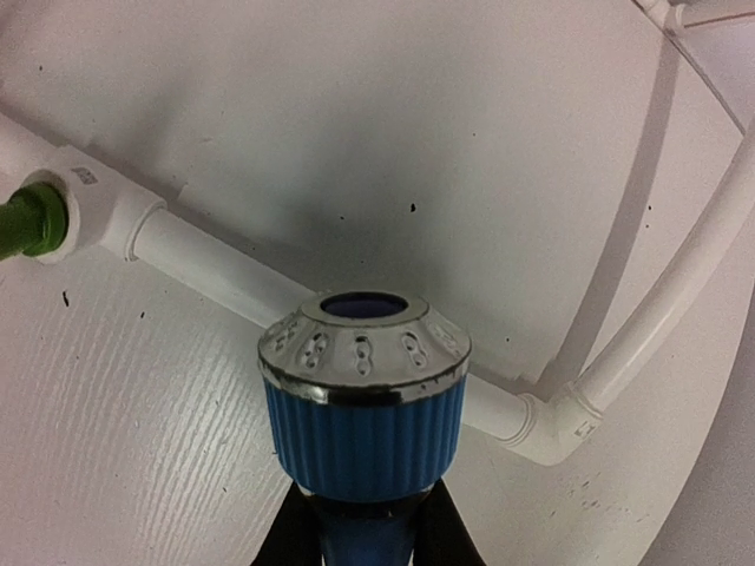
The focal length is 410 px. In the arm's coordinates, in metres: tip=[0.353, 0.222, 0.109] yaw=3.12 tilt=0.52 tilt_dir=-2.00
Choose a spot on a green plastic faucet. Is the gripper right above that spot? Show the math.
Green plastic faucet: at (35, 215)
Spot straight below the gripper: (377, 486)
Error right in the picture ≈ -0.114 m
Error up in the picture ≈ 0.076 m
Picture right, in the arm's axes = (cos(yaw), sin(yaw)) = (cos(3.12), sin(3.12)) = (-1.000, 0.022)
Picture up, in the arm's axes = (-sin(yaw), cos(yaw)) = (-0.022, -1.000)
Move = error right × picture right + error up × picture up = -0.114 × (-1.000, 0.022) + 0.076 × (-0.022, -1.000) = (0.112, -0.079) m
Target = tip + move = (0.353, 0.222) + (0.112, -0.079) = (0.465, 0.143) m
Length of the move = √(0.112² + (-0.079)²) = 0.137 m
Lined up (within 0.02 m)? 0.137 ≥ 0.02, so no
